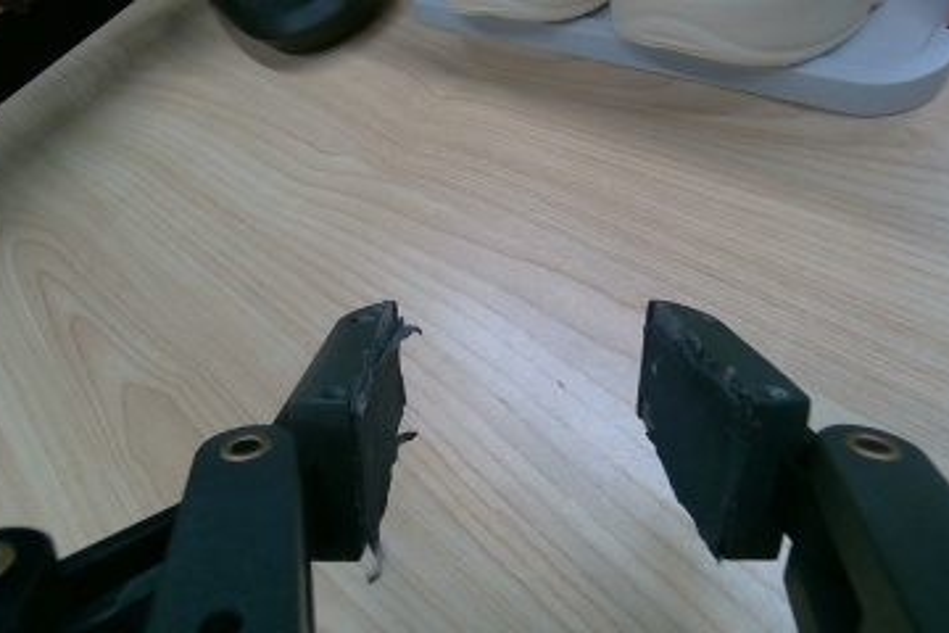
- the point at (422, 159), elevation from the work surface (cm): 0.0
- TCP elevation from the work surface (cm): 5.7
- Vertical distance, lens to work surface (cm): 15.4
